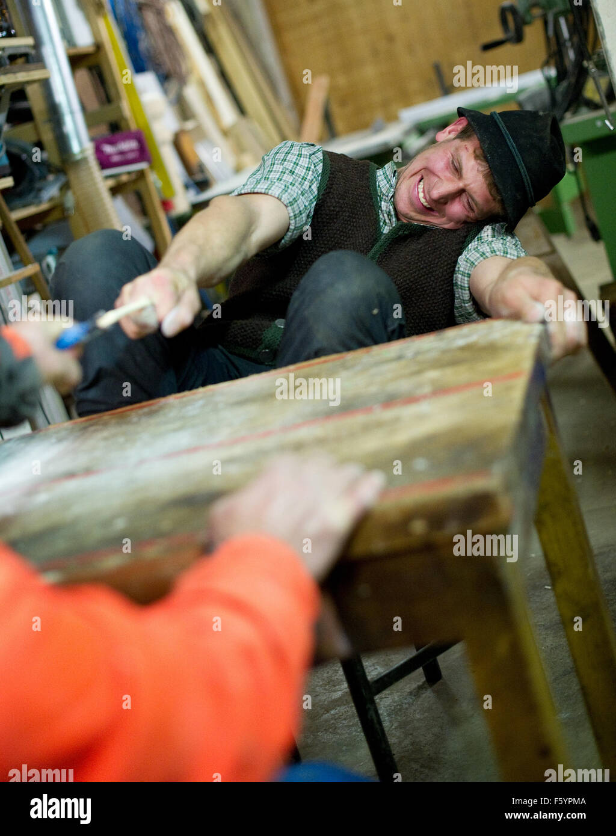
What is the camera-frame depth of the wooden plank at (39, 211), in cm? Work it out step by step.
Opposite edges: (11, 216), (62, 202)
Actual size across the view: about 22.8 cm
Size in pixels = sqrt((62 - 11)^2 + (216 - 202)^2) = 53 px
Focal length: about 800 px
Distance from the camera = focal length * actual size / size in pixels = 800 * 22.8 / 53 = 344.2 cm
